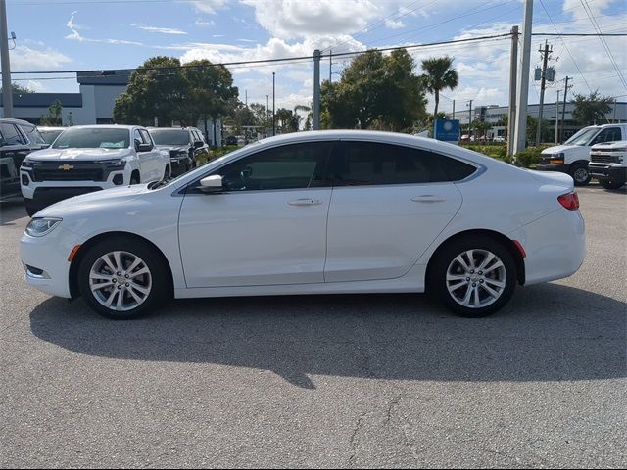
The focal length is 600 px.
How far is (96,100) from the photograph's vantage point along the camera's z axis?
256 ft

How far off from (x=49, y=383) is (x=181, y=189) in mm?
2013

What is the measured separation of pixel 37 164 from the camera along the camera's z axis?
36.0 feet

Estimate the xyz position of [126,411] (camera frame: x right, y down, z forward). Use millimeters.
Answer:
(-1152, 1092, 3699)

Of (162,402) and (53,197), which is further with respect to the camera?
(53,197)

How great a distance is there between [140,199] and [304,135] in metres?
1.61

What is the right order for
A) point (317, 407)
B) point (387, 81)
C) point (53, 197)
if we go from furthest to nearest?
1. point (387, 81)
2. point (53, 197)
3. point (317, 407)

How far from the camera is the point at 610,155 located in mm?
17391

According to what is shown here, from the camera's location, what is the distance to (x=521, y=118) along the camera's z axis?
24.3m

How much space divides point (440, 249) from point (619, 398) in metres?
1.98

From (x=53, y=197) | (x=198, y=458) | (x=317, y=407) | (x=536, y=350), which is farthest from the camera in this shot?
(x=53, y=197)

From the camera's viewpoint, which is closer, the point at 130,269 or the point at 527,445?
the point at 527,445

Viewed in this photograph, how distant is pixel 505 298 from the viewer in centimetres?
544

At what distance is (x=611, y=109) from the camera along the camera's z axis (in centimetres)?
7756

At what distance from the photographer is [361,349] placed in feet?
15.5

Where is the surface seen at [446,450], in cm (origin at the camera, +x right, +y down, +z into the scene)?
(72, 118, 327)

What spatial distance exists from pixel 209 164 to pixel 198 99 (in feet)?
156

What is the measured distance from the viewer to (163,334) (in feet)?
16.6

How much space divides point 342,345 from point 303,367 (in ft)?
1.80

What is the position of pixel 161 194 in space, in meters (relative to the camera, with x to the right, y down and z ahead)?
(-1.37, -0.37, 5.40)

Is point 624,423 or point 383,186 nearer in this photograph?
point 624,423

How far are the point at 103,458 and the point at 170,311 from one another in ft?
8.38

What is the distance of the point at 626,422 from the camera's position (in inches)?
141
